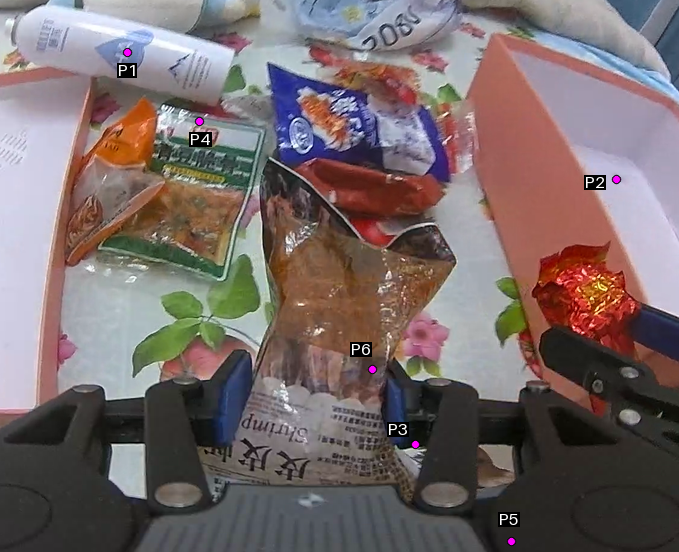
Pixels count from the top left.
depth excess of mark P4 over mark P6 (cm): 21
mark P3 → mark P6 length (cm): 3
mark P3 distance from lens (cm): 11
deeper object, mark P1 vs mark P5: mark P1
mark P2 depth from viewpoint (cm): 49
